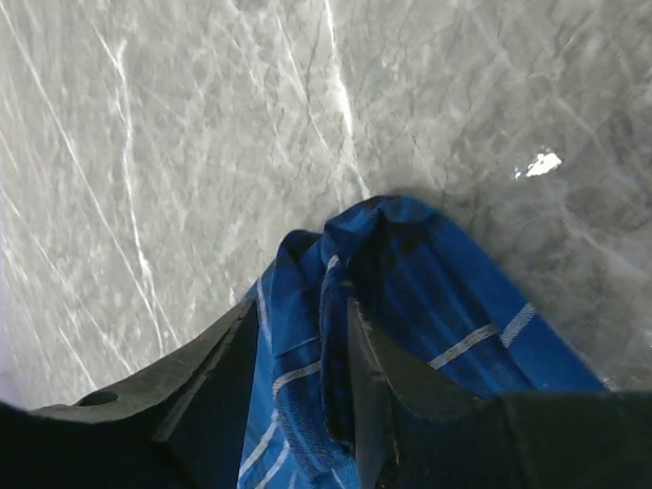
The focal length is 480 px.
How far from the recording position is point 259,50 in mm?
206

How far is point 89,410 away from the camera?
2.54 inches

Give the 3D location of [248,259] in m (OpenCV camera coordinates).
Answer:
(-0.042, 0.008, 0.255)

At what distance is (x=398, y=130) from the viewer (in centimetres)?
17.1

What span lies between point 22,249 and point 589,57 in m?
0.62

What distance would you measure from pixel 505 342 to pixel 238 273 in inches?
6.22

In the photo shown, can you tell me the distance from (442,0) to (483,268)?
84 millimetres

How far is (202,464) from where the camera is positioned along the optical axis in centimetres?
8.3

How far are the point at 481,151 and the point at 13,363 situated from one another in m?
0.95

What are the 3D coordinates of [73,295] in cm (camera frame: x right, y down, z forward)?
(-25.8, 5.2, 47.9)

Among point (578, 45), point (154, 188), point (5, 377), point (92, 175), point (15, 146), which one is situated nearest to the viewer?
point (578, 45)

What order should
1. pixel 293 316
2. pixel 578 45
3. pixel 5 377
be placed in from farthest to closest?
pixel 5 377
pixel 293 316
pixel 578 45

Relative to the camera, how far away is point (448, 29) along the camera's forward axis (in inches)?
5.88

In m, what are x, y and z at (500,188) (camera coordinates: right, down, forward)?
(0.055, -0.018, 0.152)

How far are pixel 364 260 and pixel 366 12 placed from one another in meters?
0.09

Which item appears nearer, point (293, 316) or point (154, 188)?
point (293, 316)

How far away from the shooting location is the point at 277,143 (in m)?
0.21

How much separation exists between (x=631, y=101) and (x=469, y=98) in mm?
45

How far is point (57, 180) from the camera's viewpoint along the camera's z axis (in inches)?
16.28

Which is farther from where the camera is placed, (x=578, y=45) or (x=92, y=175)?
(x=92, y=175)

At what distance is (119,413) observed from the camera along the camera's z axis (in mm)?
64

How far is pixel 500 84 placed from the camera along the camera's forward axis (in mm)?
144

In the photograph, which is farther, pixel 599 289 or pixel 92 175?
pixel 92 175
